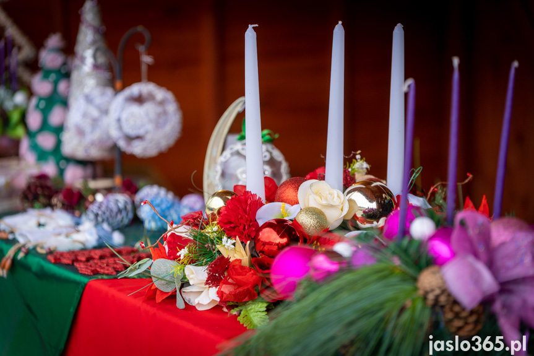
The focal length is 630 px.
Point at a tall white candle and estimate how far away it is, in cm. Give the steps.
Pixel: (252, 116)
Edges: (249, 25), (263, 200)
Size in the image = √((263 - 249)² + (200 - 25)²) = 176 px
Real size ≈ 20.8 cm
Distance from the camera = focal length × real size / size in the image = 630 × 20.8 / 176 = 74.5 cm
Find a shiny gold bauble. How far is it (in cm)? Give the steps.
Pixel: (370, 199)
Edges: (346, 189), (393, 208)
Size in the image = √((393 - 346)² + (208 - 189)²) = 51 px
Real size ≈ 5.8 cm
Distance from the camera = focal length × real size / size in the image = 630 × 5.8 / 51 = 71.6 cm
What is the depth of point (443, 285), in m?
0.521
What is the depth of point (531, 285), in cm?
53.2
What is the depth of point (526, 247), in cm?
54.1
